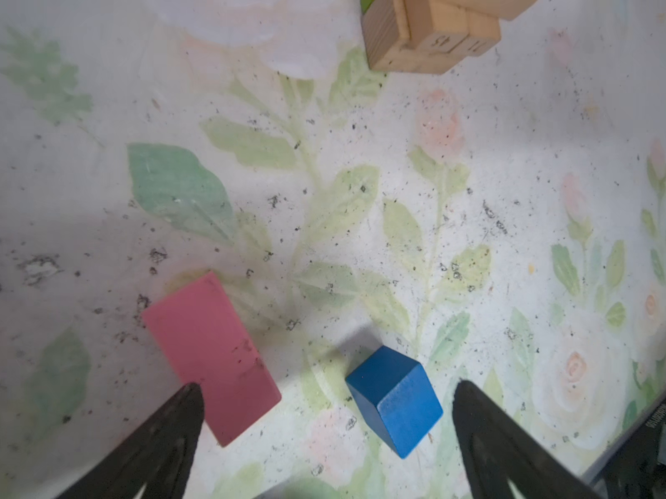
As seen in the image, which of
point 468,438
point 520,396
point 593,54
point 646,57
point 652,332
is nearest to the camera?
point 468,438

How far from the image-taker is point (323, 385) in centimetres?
14.7

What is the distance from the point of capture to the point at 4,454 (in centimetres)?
9.8

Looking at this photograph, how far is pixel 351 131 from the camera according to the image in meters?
0.158

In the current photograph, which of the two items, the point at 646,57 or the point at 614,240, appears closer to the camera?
the point at 614,240

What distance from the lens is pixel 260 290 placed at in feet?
0.443

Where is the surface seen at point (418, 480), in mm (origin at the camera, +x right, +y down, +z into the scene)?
(51, 128, 171)

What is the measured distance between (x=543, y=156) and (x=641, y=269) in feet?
0.600

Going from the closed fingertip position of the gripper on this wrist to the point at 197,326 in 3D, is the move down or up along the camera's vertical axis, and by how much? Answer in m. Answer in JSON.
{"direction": "up", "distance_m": 0.020}

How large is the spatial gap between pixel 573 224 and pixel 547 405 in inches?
5.61

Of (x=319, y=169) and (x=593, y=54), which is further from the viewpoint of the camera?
(x=593, y=54)

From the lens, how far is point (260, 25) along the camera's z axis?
0.452 ft

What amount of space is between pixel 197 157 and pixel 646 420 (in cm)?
44.5

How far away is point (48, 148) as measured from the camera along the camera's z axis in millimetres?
104

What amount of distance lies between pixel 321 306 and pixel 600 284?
278 millimetres

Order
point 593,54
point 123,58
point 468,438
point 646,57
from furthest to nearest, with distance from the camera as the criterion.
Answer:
point 646,57 → point 593,54 → point 123,58 → point 468,438

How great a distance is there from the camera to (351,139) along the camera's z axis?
6.20 inches

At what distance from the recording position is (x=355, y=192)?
0.158 m

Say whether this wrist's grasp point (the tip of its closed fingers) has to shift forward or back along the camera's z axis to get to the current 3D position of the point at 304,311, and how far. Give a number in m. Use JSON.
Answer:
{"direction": "forward", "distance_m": 0.048}

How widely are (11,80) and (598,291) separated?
40.6cm

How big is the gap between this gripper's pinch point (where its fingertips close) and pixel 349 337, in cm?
6.0

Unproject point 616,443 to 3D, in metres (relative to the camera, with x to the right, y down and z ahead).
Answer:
(0.258, 0.165, 0.264)

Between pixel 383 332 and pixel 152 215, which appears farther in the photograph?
pixel 383 332

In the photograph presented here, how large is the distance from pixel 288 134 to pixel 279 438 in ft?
0.459

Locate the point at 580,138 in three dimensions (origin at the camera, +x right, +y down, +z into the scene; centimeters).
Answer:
(22.6, -9.5, 25.7)

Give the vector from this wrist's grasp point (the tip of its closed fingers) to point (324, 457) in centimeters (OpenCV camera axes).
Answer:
(-0.3, 5.1, 5.1)

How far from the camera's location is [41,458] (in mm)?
102
